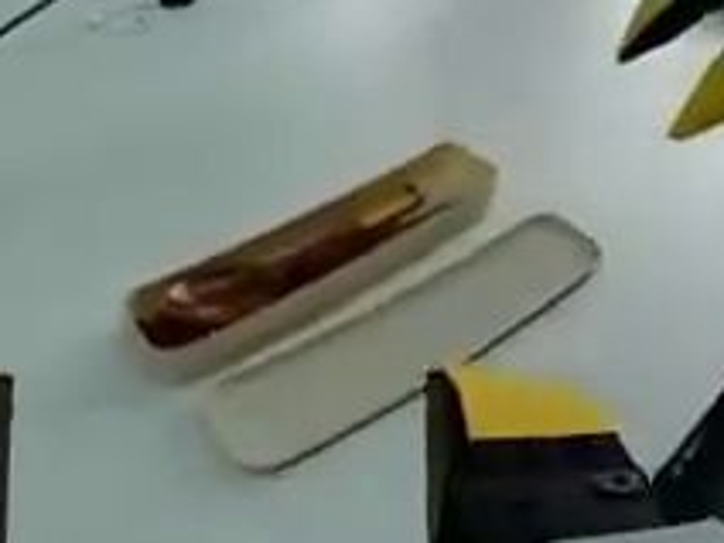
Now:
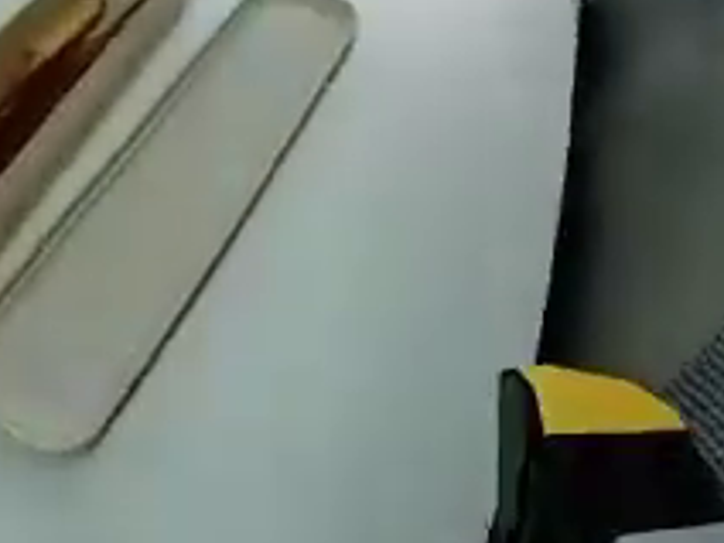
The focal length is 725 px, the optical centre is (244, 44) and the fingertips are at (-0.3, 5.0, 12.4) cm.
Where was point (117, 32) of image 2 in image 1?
[422, 221]
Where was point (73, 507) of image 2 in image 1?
[244, 502]
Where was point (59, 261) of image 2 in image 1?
[316, 356]
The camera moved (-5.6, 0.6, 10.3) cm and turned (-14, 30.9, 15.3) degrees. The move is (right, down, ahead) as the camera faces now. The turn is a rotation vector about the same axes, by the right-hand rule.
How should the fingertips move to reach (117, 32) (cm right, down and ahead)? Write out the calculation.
Match in image 1: (422, 221)
Lens distortion: too large to triangulate
Depth ≈ 30.9 cm
Right of the camera = (x - centre x) × depth / focal length = (117 - 244) × 30.9 / 725 = -5.4 cm
Down from the camera = (y - centre y) × depth / focal length = (32 - 44) × 30.9 / 725 = -0.5 cm
From the fingertips = (right, down, depth) - fingertips = (-5.4, -0.5, 30.9) - (-0.3, 5.0, 12.4) = (-5.1, -5.5, 18.5) cm
Between the fingers? no
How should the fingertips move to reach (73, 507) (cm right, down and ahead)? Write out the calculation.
Match in image 1: (244, 502)
Lens distortion: large, but it has little effect on this depth
Without the rotation = (244, 502) rotated by (14, -30.9, -15.3) degrees = (-53, 353)
Parallax in y = 353 - 507 = -154 px
Pixels from centre = 353 - 44 = 309 px
Depth = (focal length × move down - pixels from centre × move ahead) / parallax = (725 × 0.6 - 309 × 10.3) / (-154) = (435 - 3182.7) / (-154) = -2747.7 / (-154) = 17.8 cm
Right of the camera ≈ -5.1 cm
Down from the camera ≈ 13.7 cm
From the fingertips = (right, down, depth) - fingertips = (-5.1, 13.7, 17.8) - (-0.3, 5.0, 12.4) = (-4.8, 8.7, 5.4) cm
Between the fingers? no
